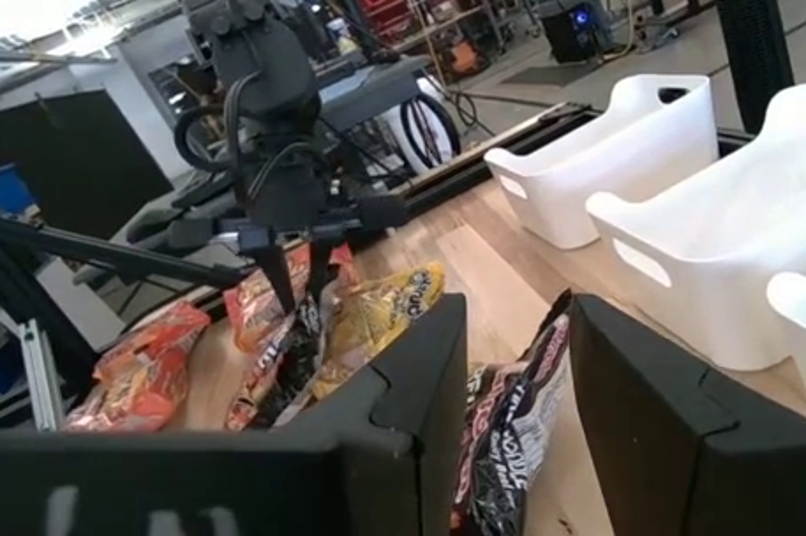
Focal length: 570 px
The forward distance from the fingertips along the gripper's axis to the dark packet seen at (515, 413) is 138 mm.
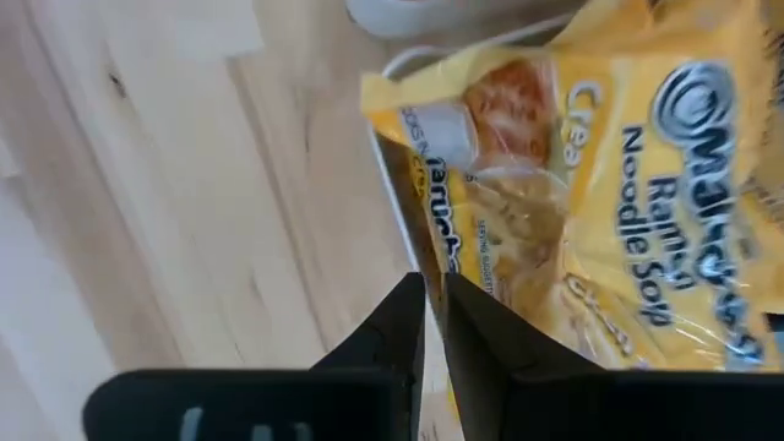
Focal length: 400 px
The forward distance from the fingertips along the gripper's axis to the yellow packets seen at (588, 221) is 40 mm.
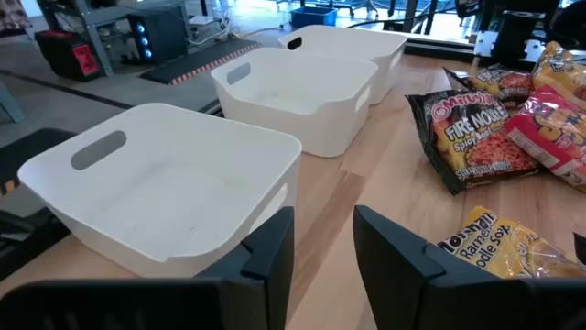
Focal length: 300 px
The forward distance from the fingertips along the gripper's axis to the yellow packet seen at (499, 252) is 82 mm.
